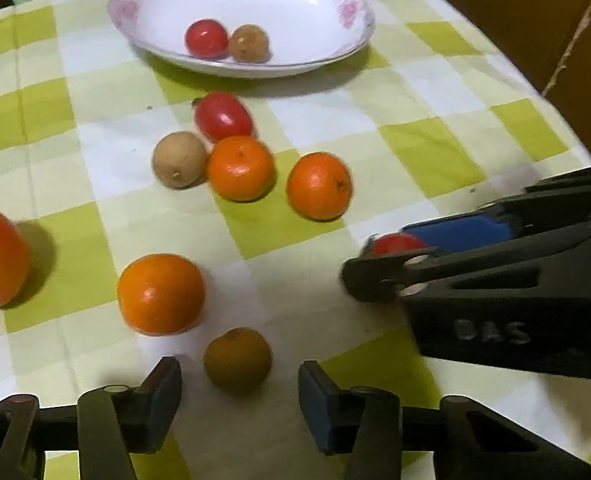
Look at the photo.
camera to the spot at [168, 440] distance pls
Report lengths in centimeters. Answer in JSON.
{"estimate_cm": 14.5}

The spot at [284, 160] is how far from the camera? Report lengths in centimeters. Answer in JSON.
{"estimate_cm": 23.4}

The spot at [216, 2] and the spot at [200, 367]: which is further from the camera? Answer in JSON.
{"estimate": "spot at [216, 2]"}

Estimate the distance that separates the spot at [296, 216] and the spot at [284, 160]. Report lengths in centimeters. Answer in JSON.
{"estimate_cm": 3.8}

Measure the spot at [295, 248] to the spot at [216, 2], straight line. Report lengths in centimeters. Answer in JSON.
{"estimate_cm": 22.4}

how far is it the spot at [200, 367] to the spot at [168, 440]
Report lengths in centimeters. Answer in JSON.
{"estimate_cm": 3.3}

